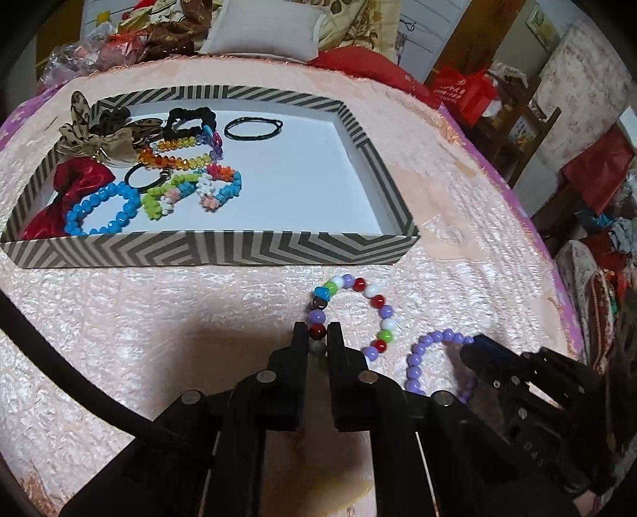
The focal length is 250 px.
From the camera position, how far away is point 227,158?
197 millimetres

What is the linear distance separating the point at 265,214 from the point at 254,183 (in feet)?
0.117

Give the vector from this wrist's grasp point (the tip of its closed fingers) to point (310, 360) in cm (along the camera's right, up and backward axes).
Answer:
(-0.4, -1.9, -0.3)

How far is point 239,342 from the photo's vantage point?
127 millimetres

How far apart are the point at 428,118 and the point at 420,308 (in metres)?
0.507

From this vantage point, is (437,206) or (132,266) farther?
(437,206)

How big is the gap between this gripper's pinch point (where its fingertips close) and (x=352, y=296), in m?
0.043

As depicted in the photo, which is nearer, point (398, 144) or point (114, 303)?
point (114, 303)

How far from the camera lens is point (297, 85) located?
1.176 feet

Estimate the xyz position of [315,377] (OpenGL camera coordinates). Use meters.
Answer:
(-0.002, -0.063, -0.129)

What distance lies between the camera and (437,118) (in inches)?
17.52

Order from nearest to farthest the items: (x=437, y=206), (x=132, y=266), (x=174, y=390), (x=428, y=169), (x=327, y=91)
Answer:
1. (x=174, y=390)
2. (x=132, y=266)
3. (x=437, y=206)
4. (x=428, y=169)
5. (x=327, y=91)

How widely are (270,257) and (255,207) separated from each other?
2.14 inches

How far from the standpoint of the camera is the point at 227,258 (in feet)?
0.450

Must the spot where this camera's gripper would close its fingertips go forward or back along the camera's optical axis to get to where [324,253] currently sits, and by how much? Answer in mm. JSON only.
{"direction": "forward", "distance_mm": 20}

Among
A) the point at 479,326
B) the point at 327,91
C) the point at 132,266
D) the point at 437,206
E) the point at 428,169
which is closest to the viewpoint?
the point at 132,266

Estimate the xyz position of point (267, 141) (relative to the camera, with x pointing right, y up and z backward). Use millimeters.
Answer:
(-52, 129, -224)

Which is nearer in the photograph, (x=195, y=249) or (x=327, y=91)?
(x=195, y=249)

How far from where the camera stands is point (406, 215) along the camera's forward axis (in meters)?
0.173

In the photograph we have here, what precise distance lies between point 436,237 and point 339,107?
0.203 m

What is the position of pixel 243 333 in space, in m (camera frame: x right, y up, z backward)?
(-0.042, -0.037, -0.130)

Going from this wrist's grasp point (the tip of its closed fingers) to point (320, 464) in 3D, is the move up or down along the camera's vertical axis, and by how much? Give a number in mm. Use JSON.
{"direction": "down", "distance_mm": 74}

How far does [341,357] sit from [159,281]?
11.6 centimetres

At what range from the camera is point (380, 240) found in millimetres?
150

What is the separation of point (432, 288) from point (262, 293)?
0.454ft

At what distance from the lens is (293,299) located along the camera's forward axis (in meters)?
0.150

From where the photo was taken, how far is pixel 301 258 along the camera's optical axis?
0.497 ft
